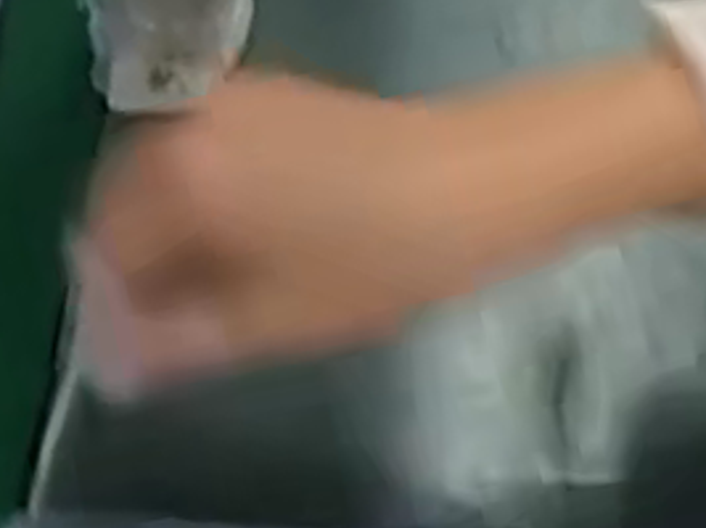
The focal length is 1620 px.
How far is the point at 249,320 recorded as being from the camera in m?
0.407

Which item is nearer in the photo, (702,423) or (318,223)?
(318,223)

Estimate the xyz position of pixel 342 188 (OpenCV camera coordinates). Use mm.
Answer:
(-3, -18, 386)

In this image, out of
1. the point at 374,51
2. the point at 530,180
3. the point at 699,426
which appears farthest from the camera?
the point at 374,51

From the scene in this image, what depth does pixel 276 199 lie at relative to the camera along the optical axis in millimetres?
387

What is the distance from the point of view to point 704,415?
0.538m

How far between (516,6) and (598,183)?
0.229 meters

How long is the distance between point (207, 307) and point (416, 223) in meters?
0.059

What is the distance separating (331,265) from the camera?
39.6 cm

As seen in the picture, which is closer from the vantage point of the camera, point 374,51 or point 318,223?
point 318,223

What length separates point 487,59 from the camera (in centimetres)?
61.7

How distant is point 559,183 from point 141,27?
0.255 m

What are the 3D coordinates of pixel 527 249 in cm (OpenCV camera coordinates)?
(4.2, -0.4, 40.0)

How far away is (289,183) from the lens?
385 millimetres

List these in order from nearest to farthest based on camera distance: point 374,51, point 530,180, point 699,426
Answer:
point 530,180
point 699,426
point 374,51

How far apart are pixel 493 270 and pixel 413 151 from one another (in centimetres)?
3.7

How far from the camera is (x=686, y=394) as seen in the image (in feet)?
1.774

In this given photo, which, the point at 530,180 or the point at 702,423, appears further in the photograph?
the point at 702,423

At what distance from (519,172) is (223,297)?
0.264ft

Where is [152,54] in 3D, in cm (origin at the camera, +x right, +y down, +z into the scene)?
(-7.5, -7.9, 60.2)

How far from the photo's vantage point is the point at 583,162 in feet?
1.268

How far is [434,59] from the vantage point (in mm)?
616

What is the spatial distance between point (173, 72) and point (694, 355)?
0.697 feet
